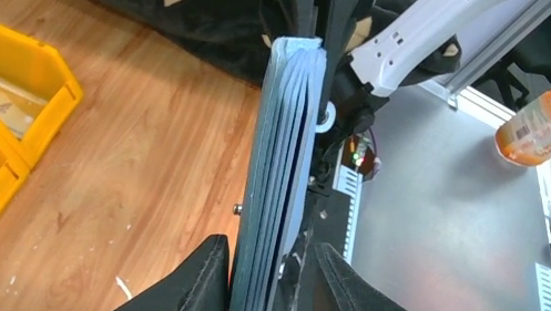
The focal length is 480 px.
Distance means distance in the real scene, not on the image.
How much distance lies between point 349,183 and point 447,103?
12.69 inches

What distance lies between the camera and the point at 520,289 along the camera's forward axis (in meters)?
0.73

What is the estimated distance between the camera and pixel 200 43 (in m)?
0.64

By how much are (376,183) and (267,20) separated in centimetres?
50.8

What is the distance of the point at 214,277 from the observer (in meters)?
0.12

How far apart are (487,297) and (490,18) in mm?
439

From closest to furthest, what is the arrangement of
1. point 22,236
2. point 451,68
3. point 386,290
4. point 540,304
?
point 386,290 → point 22,236 → point 451,68 → point 540,304

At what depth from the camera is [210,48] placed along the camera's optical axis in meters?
0.65

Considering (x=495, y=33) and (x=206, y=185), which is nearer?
(x=206, y=185)

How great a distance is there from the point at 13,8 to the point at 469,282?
71.4cm

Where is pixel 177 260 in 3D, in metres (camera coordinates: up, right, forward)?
(-0.021, -0.020, 0.097)

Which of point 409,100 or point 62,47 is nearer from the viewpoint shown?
point 62,47

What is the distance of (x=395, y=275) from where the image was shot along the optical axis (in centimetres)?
64.0

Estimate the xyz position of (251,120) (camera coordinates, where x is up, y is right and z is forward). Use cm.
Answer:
(4.9, -3.4, 66.1)

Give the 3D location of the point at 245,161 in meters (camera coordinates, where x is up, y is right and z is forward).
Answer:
(-0.007, -0.039, 0.623)

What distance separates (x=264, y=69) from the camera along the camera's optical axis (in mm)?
657

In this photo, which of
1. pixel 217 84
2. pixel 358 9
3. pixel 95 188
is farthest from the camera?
pixel 217 84

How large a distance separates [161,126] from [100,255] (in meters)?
0.18

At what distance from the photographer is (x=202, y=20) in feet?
1.94

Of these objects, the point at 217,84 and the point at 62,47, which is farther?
the point at 217,84

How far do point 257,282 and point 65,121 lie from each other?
48.4 centimetres

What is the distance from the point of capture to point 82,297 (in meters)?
0.46

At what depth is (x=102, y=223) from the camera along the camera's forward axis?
0.50m
